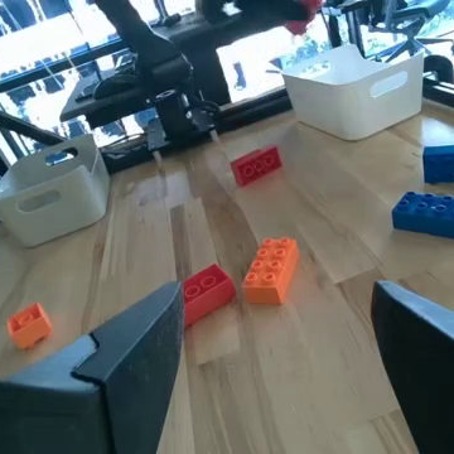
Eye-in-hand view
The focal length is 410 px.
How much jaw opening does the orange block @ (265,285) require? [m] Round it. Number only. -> 0.04
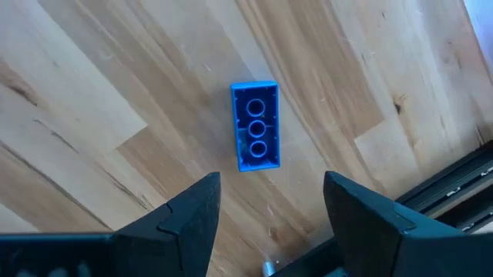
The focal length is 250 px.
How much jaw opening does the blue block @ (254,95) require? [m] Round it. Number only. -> 0.03
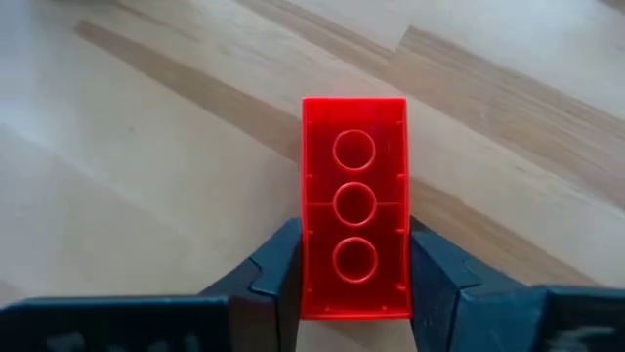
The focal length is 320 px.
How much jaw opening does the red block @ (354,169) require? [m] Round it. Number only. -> 0.03
